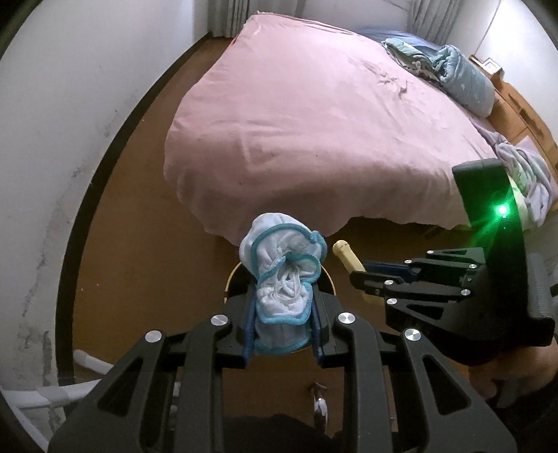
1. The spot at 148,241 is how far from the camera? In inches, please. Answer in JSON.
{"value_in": 26.5}
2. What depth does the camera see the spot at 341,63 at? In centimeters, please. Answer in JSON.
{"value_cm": 75.5}
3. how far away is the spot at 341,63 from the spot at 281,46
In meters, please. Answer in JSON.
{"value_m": 0.280}
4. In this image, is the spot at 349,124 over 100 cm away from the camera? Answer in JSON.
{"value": false}
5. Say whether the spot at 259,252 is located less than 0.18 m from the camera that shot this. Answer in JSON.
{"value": true}
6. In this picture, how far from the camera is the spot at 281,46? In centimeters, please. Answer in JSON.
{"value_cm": 71.7}
